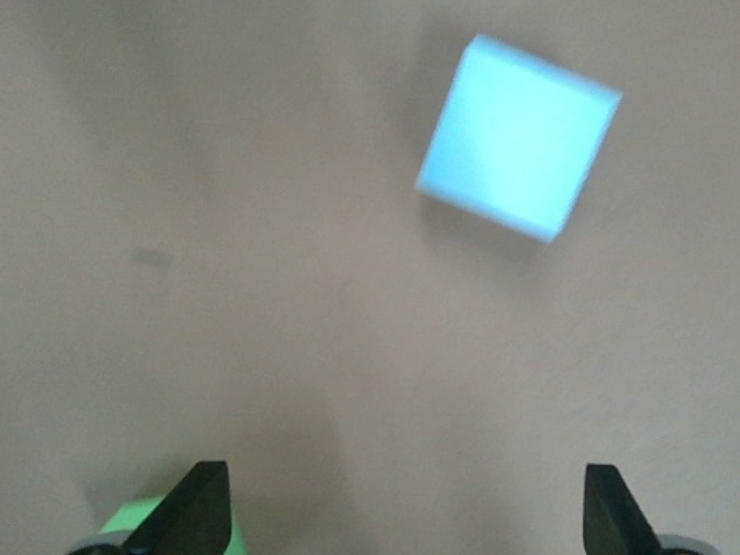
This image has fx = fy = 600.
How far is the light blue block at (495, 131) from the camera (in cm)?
23.5
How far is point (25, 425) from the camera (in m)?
0.32
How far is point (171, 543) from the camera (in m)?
0.12
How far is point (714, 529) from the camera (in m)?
0.34
